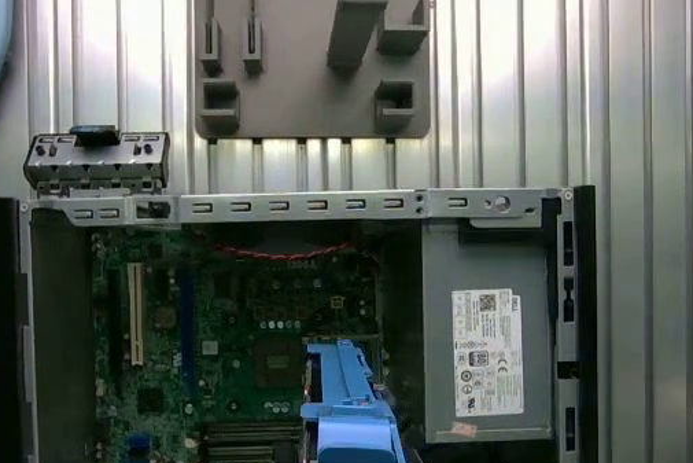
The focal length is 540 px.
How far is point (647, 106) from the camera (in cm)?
49.8
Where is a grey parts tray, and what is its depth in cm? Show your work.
Pixel: (314, 37)
Endpoints: (195, 30), (428, 30)
Apparent size = 428 − 195 = 233 px
Real size ≈ 19.7 cm
Distance from the camera = focal length × real size ÷ apparent size = 540 × 19.7 ÷ 233 = 45.7 cm
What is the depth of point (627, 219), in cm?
49.9
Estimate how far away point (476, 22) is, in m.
0.492
